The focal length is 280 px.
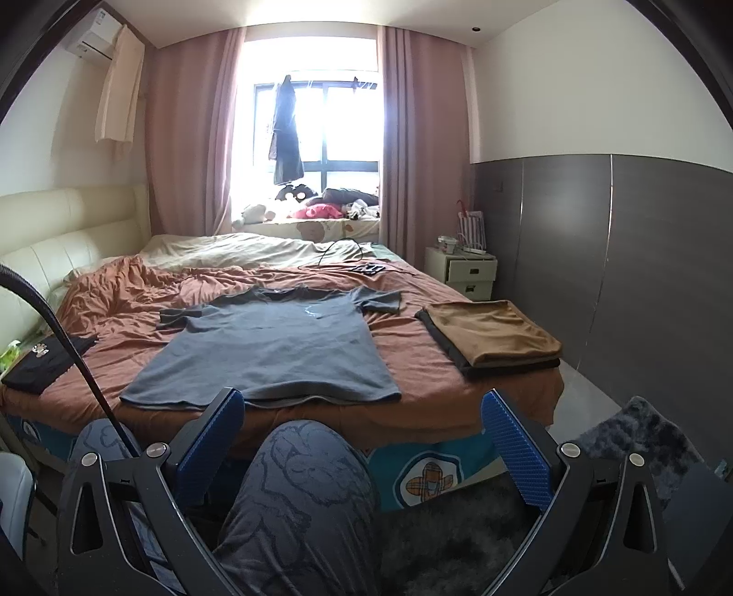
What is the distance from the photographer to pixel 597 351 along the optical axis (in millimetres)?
1061

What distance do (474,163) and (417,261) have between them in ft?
3.203

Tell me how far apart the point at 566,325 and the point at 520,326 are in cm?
95.8

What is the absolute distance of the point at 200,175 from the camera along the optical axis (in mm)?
1636

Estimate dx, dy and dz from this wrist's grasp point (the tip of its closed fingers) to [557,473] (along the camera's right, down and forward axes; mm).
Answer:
(58, 13, -68)

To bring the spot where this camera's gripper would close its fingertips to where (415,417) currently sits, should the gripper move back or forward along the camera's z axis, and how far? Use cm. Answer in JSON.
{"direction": "forward", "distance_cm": 35.2}

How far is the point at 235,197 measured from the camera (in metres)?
1.820

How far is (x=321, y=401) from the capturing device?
1.545ft

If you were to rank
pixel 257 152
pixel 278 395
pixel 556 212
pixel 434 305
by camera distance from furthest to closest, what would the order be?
1. pixel 257 152
2. pixel 556 212
3. pixel 434 305
4. pixel 278 395

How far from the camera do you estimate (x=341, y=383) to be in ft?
1.630

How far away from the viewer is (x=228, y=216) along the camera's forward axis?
179.2 centimetres

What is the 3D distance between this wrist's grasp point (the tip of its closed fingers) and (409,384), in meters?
0.426

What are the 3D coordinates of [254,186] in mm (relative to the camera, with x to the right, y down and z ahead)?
(-1136, -1295, 2590)

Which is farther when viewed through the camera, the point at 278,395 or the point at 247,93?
the point at 247,93

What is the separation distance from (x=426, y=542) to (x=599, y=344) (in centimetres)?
121.3

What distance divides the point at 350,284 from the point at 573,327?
3.974 ft

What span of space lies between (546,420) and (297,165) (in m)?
2.386

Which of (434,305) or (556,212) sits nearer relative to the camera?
(434,305)

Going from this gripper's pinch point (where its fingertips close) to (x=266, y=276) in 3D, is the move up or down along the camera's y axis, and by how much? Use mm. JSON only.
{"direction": "up", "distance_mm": 193}

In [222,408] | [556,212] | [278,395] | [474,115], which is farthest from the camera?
[474,115]

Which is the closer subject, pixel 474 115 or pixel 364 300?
pixel 364 300

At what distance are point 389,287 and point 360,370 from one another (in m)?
0.570

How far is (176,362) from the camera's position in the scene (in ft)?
1.823

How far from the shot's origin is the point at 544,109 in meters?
1.116

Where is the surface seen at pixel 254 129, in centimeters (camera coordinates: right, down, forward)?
(-114.0, -190.6, 237.8)

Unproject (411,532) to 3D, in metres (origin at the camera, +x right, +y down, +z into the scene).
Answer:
(0.121, 0.556, 0.551)

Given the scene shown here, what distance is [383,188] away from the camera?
1931 millimetres
